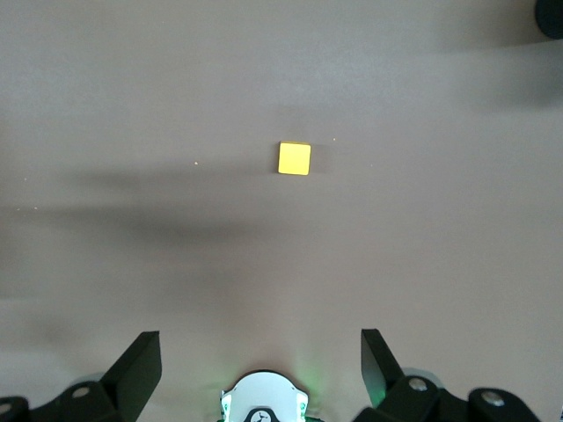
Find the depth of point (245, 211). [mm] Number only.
640
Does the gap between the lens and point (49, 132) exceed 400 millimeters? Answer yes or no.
yes
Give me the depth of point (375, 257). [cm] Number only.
66.5
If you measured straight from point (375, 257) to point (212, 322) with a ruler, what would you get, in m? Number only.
0.360
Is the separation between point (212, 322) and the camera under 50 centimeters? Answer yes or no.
no
